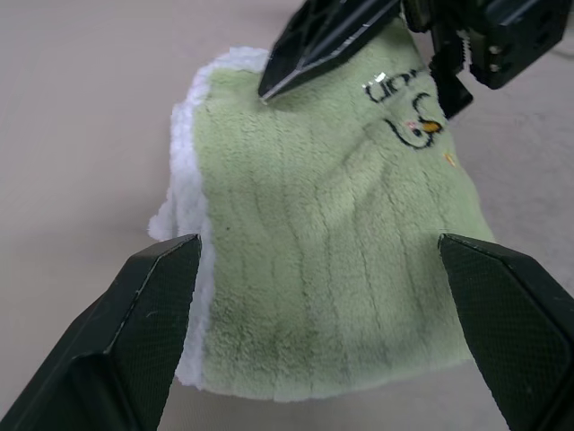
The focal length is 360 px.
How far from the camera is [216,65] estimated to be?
15.1 centimetres

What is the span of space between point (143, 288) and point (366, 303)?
0.203 feet

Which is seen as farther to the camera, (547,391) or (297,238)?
(297,238)

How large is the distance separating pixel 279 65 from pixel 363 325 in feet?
0.293

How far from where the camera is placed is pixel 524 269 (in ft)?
0.235

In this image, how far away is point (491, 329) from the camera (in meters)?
0.077

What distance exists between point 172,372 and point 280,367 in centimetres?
3.0

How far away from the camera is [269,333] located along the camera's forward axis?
9.7 centimetres

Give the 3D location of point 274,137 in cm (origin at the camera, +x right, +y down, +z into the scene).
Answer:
(-0.4, -2.9, 12.9)

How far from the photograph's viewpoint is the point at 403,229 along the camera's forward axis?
109 millimetres

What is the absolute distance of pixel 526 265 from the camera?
7.3 centimetres

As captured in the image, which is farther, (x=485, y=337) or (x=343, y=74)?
(x=343, y=74)

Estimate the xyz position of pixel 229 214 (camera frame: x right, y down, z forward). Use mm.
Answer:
(-18, -1, 110)

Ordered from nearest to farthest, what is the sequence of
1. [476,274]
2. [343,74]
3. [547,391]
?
[547,391] → [476,274] → [343,74]

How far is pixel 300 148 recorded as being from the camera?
127 millimetres

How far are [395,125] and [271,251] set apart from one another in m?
0.068

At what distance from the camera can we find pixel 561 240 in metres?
0.154

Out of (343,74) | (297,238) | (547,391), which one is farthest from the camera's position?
(343,74)

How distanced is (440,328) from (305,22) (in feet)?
0.348

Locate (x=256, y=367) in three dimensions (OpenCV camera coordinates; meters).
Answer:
(-0.008, 0.041, 0.095)

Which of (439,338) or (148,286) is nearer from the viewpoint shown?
(148,286)

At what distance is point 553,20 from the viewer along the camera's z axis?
12.0 centimetres
